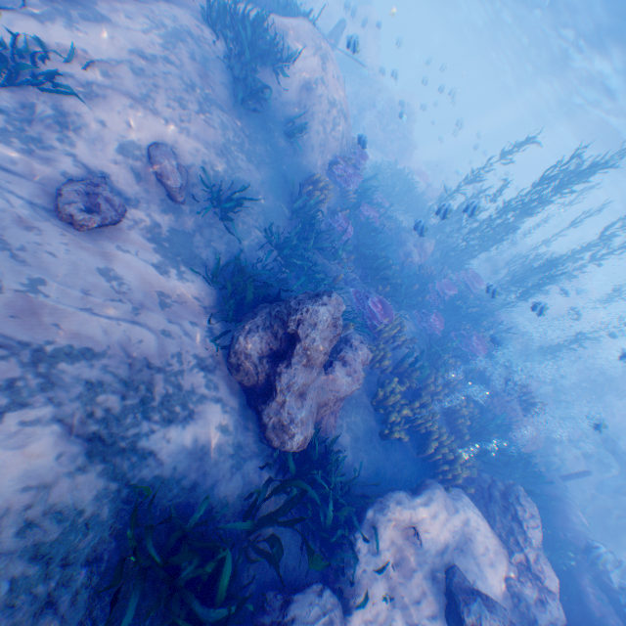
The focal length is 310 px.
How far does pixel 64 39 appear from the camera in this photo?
20.0 feet

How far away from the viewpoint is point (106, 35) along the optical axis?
21.5 ft

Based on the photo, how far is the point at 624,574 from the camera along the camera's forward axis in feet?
31.1

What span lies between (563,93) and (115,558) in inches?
1636

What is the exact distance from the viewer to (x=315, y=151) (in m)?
11.1

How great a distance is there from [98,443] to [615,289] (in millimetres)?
22893

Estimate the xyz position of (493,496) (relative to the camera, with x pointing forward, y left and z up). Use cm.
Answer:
(808, -466, -473)

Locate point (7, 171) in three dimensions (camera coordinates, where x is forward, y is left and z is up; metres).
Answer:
(4.90, 4.78, 2.21)

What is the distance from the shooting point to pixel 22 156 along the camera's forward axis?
5223 millimetres

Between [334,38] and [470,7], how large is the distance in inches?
1086

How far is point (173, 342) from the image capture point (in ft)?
16.9

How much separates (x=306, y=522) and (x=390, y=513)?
70.3 inches

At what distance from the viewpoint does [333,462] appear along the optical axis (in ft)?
18.5

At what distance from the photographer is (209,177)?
25.8 feet

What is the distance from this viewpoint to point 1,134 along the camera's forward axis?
5168 millimetres

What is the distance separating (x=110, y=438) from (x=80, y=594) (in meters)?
1.34

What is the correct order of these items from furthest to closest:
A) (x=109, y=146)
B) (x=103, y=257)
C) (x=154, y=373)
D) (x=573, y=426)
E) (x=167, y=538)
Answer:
1. (x=573, y=426)
2. (x=109, y=146)
3. (x=103, y=257)
4. (x=154, y=373)
5. (x=167, y=538)

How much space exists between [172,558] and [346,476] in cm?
345

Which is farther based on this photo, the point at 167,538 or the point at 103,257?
the point at 103,257

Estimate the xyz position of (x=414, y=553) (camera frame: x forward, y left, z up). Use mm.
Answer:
(5855, -1894, -4492)

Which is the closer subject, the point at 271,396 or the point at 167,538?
the point at 167,538

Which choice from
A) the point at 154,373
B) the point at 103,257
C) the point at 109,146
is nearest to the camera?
the point at 154,373

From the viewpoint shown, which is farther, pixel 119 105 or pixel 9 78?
pixel 119 105
